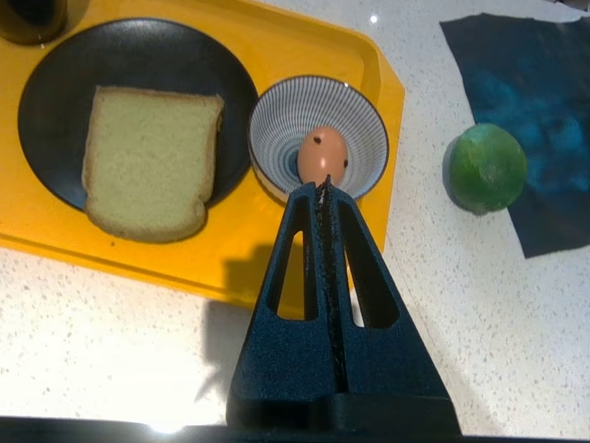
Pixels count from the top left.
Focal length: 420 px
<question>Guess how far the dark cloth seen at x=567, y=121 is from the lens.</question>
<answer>44.0 centimetres.</answer>
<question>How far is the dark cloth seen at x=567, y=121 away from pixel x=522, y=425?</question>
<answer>30.2 centimetres.</answer>
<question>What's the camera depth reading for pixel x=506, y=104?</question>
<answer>43.7 centimetres.</answer>
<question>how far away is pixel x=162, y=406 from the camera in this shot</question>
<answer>30.7 centimetres.</answer>
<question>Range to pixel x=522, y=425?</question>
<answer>35.2 centimetres.</answer>
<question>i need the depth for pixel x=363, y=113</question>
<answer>34.4 centimetres.</answer>
